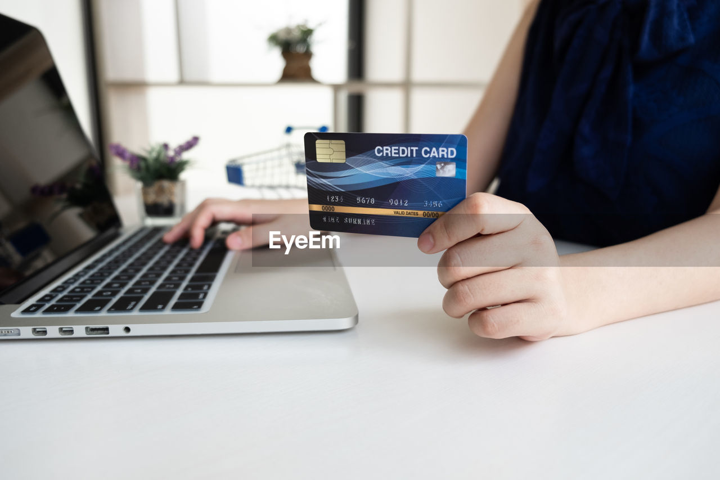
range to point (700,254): 42.3 centimetres.
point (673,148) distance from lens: 54.3 centimetres.
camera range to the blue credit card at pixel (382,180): 36.4 centimetres.
